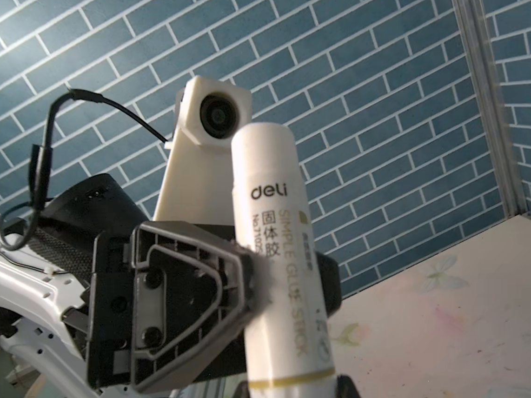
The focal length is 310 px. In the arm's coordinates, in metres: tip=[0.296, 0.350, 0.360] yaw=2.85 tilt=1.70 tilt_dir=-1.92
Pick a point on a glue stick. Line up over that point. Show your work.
Glue stick: pixel (270, 211)
Going straight down, the gripper lands at: (288, 394)
Error right in the picture ≈ 0.014 m, ignoring height (the point only appears left of the landing spot because of the viewpoint)
Error up in the picture ≈ 0.018 m
Picture right, in the arm's axes = (cos(yaw), sin(yaw)) = (cos(2.85), sin(2.85)) = (-0.958, 0.287)
Picture up, in the arm's axes = (-sin(yaw), cos(yaw)) = (-0.287, -0.958)
Move = error right * picture right + error up * picture up = 0.014 * (-0.958, 0.287) + 0.018 * (-0.287, -0.958) = (-0.019, -0.013) m
Target = tip + move = (0.296, 0.350) + (-0.019, -0.013) = (0.277, 0.337) m
Distance to move = sqrt((-0.019)^2 + (-0.013)^2) = 0.023 m
Already lined up (within 0.02 m)? 0.023 >= 0.02, so no
